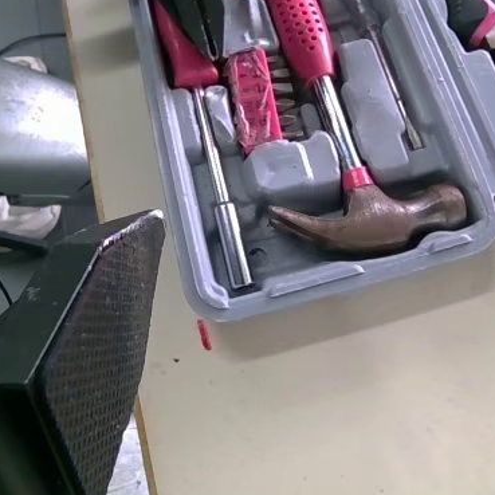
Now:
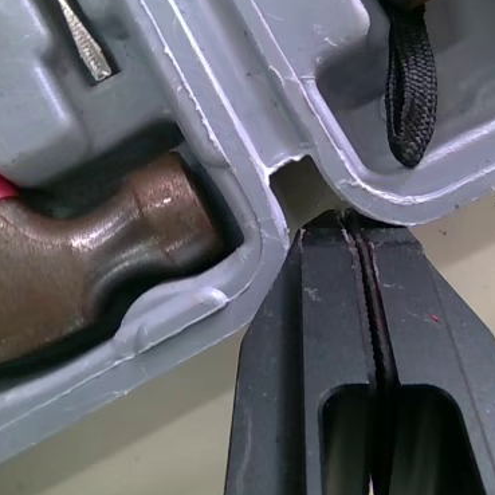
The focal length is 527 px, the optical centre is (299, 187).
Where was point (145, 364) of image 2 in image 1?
[433, 258]
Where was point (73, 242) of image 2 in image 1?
[407, 206]
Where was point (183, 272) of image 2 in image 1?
[449, 228]
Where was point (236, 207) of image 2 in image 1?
[480, 203]
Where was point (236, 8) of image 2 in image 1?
[487, 131]
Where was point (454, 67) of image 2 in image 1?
out of view
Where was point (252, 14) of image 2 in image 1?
[493, 135]
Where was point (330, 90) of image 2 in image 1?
out of view
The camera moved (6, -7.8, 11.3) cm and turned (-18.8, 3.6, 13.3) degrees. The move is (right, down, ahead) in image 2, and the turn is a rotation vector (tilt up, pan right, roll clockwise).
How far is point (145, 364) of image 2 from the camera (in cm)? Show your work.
Same point in image 1: (433, 258)
Lens distortion: small
Corrected for the turn = (433, 258) rotated by (18.8, -3.6, -13.3) degrees = (393, 56)
Shift in y = 56 − 364 = -308 px
Pixels from centre = 56 − 187 = -131 px
Depth = (focal length × move down − pixels from centre × move ahead) / shift = (527 × (-7.8) − (-131) × 11.3) / (-308) = (-4110.6 − (-1480.3)) / (-308) = -2630.3 / (-308) = 8.5 cm
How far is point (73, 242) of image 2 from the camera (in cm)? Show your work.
Same point in image 1: (407, 206)
Lens distortion: small
Corrected for the turn = (407, 206) rotated by (18.8, -3.6, -13.3) degrees = (358, 8)
Shift in x = 358 − 73 = 285 px
Pixels from centre = 358 − 299 = 59 px
Depth = (focal length × move right − pixels from centre × move ahead) / shift = (527 × 6 − 59 × 11.3) / 285 = (3162 − 666.7) / 285 = 2495.3 / 285 = 8.8 cm
